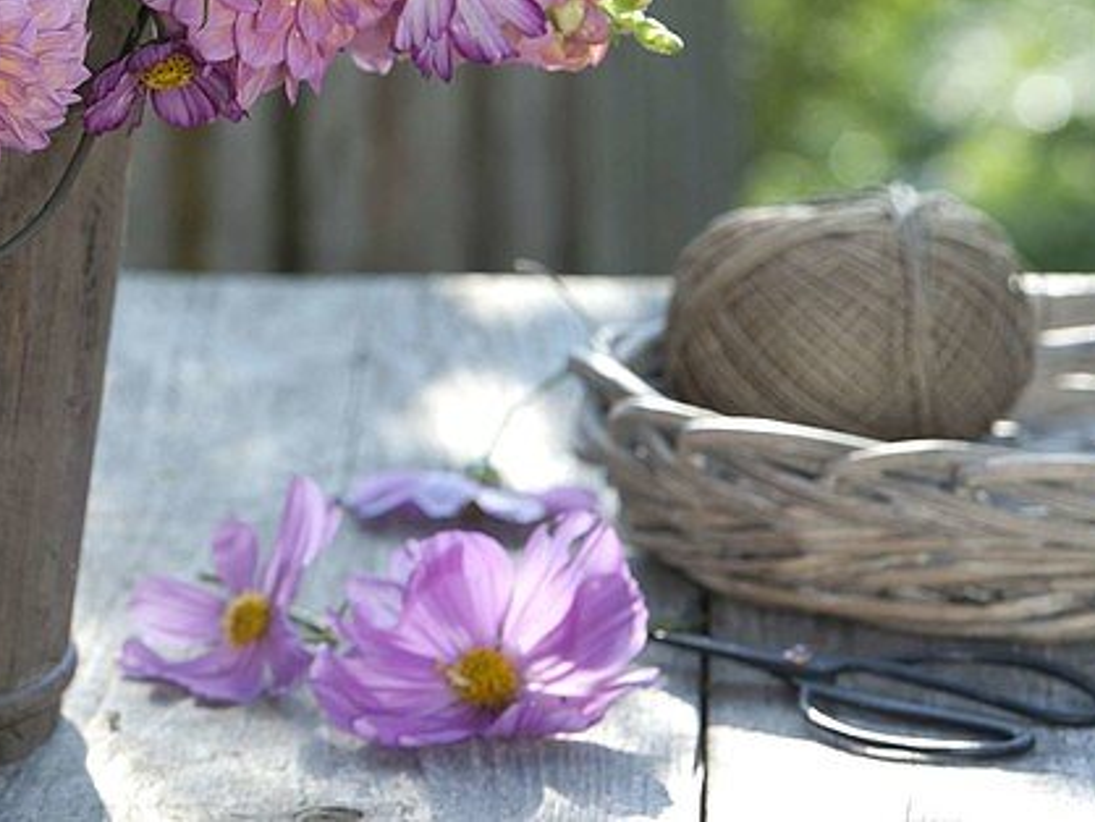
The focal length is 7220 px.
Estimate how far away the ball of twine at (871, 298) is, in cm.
233.6
